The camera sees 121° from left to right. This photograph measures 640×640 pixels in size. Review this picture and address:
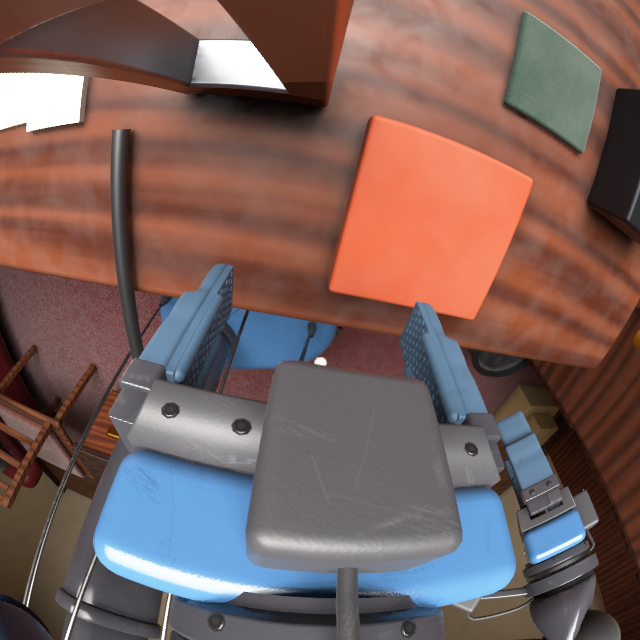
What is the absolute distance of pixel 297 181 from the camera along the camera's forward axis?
0.695ft

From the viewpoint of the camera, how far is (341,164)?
0.670 feet

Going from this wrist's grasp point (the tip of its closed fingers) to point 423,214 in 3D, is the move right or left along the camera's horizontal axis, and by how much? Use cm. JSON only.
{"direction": "right", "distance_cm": 7.4}

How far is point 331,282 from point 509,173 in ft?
0.550

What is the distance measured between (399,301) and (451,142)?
0.436 feet

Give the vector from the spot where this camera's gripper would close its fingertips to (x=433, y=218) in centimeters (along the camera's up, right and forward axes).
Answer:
(6.7, 8.3, 4.7)

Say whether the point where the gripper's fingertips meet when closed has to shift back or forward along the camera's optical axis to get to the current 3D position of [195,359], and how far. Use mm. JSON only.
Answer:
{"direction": "back", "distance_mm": 52}

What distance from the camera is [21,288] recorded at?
1063mm

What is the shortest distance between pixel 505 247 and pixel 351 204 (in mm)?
134

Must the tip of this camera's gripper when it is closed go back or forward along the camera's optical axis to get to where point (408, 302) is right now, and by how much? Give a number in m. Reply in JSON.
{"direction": "forward", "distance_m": 0.087}

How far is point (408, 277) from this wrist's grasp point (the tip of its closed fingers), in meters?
0.105

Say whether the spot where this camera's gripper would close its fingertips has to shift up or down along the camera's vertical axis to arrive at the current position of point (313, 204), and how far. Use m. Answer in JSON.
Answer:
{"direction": "up", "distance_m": 0.081}

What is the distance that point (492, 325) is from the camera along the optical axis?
0.286 m

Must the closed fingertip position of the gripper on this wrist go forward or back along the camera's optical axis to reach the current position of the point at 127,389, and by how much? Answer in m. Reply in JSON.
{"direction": "back", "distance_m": 0.083}

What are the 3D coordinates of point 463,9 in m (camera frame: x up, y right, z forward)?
(0.236, 0.109, 0.123)

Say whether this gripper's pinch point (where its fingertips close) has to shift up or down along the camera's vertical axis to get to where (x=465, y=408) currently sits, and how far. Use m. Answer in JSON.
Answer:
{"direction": "down", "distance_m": 0.039}

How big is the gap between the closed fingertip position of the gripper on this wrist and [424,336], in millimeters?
55

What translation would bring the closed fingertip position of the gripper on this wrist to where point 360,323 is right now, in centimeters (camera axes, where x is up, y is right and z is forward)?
(-1.1, 3.7, 12.6)

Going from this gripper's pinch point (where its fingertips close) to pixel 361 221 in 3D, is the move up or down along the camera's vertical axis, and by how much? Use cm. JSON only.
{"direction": "up", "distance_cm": 6.3}

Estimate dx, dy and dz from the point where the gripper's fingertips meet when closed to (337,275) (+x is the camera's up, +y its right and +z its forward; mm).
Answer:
(27, 12, 74)
